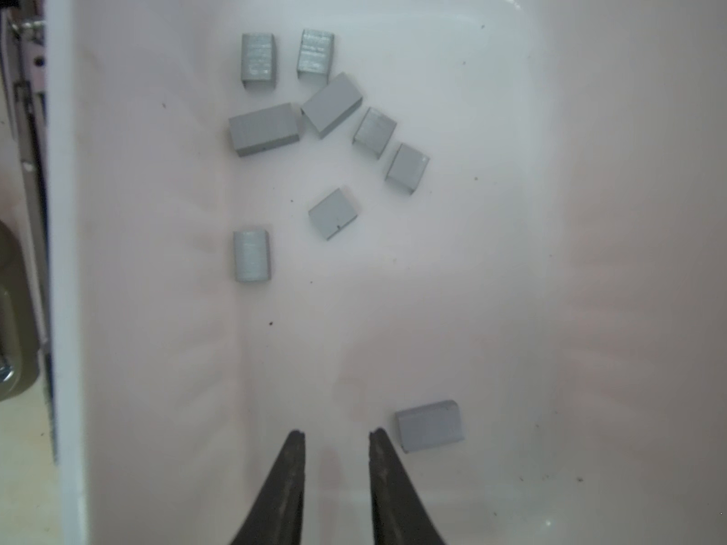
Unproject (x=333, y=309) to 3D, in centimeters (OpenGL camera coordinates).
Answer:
(-1.3, -1.4, -12.4)

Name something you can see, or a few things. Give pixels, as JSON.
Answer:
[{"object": "white tray", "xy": [60, 236]}]

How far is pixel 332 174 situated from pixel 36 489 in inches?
6.52

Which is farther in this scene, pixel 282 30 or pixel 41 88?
pixel 282 30

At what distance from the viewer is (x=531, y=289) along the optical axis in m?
0.134

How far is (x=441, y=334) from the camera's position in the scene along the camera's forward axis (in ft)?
0.422

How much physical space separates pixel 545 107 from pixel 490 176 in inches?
1.43

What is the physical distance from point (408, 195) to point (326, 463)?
0.350 ft

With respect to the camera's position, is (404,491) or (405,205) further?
(405,205)

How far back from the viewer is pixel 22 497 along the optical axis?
107mm

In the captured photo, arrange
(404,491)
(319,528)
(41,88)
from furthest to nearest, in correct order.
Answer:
(319,528) → (41,88) → (404,491)

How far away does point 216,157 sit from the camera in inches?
4.64

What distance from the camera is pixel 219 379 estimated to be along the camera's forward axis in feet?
0.364

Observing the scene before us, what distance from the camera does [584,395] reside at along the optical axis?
0.131 m

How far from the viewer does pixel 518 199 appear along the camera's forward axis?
134 mm

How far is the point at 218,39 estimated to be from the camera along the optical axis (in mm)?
121

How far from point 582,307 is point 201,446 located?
0.153 m

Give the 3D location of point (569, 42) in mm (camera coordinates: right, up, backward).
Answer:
(83, 88, -132)
